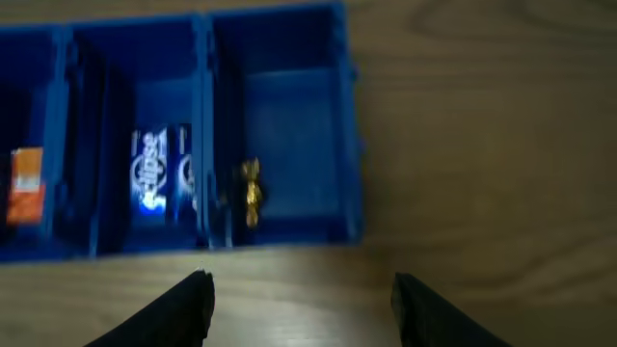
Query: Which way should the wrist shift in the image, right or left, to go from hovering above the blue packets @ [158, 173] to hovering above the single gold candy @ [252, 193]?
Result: Right.
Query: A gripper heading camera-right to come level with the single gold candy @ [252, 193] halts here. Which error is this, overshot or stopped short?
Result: Overshot.
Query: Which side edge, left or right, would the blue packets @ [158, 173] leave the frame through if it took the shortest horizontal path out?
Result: Left.
